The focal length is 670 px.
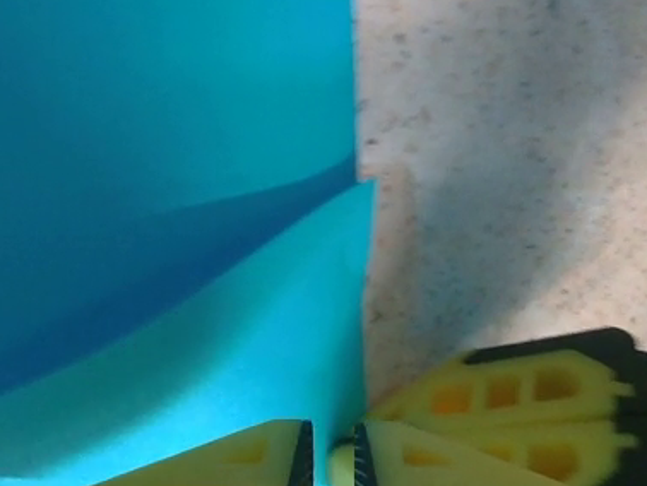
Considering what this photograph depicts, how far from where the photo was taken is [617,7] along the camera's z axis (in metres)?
0.183

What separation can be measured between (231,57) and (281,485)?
62mm

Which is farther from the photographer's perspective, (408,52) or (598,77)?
(598,77)

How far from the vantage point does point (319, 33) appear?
0.365ft

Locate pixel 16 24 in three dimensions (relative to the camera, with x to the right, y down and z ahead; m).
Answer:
(-0.037, -0.026, 0.079)

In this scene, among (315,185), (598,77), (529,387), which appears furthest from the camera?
(598,77)

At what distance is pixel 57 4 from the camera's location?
0.081 meters

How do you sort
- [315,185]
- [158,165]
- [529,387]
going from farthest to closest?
[529,387], [315,185], [158,165]

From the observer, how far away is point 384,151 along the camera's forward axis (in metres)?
0.135

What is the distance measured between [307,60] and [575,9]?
0.093m

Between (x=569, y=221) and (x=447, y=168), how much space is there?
0.074m

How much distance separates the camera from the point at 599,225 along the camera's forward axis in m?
0.225

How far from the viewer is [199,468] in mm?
75

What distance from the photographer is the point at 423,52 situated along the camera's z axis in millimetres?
133

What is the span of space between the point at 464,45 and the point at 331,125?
0.135ft

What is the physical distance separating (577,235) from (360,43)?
4.98 inches

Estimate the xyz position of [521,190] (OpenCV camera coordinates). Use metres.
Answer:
(0.054, -0.014, 0.180)

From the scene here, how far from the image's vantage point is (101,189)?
0.308 ft

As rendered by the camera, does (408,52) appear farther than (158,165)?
Yes

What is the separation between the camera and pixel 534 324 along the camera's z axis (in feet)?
0.703

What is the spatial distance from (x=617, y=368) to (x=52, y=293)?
4.39 inches

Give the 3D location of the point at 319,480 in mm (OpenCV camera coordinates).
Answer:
(-1, 55, 157)
